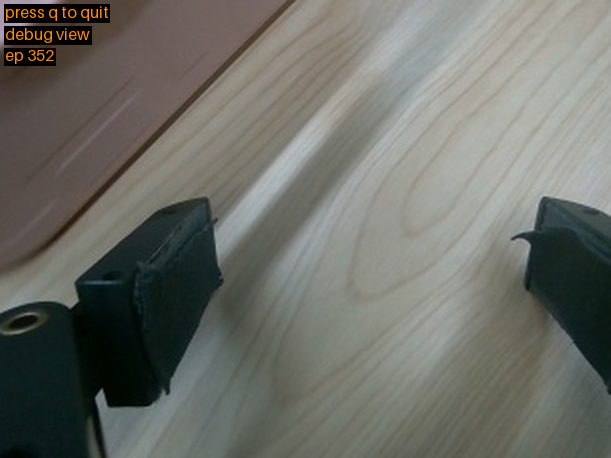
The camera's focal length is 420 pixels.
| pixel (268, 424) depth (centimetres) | 9.7 |
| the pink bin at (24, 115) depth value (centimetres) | 8.8 |
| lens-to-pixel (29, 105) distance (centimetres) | 8.8 |
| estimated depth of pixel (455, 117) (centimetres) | 11.6 |
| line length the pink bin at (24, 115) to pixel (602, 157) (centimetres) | 13.9 |
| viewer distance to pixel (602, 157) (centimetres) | 10.6 |
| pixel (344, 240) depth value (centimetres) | 10.8 |
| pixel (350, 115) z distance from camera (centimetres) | 12.1 |
